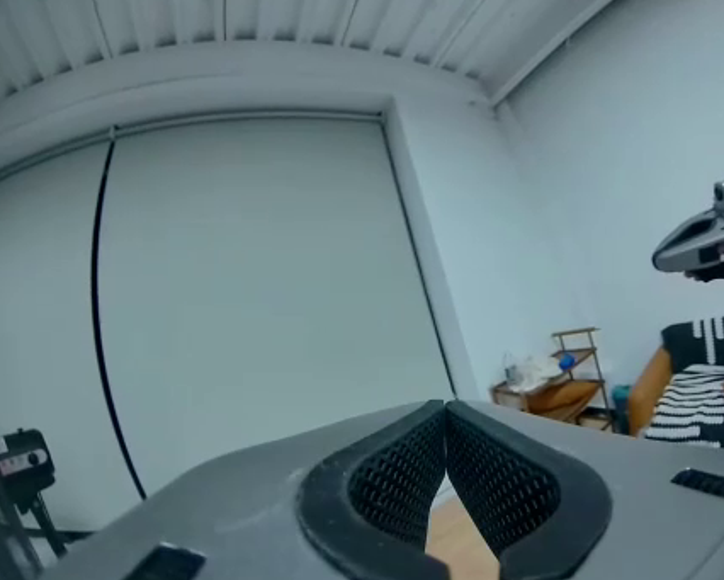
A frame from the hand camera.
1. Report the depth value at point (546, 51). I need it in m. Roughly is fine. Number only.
1.0
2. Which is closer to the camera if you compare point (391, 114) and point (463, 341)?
point (463, 341)
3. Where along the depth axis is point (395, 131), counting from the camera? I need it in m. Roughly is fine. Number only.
1.5
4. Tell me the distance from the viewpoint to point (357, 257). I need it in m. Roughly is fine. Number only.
1.4
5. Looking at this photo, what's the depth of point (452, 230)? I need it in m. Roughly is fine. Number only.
1.4
